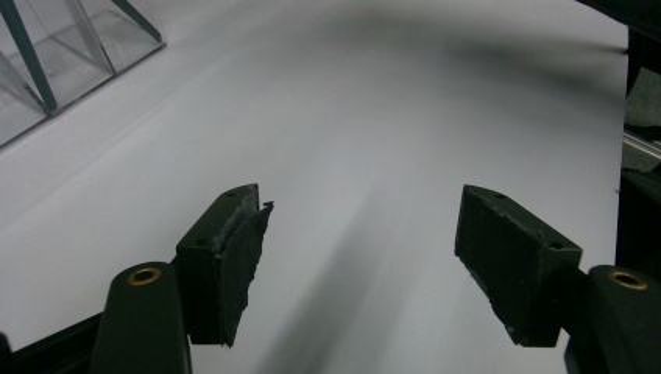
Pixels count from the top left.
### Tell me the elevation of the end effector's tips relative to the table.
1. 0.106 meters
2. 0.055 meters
2

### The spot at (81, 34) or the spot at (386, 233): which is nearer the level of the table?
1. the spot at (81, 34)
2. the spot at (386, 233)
2

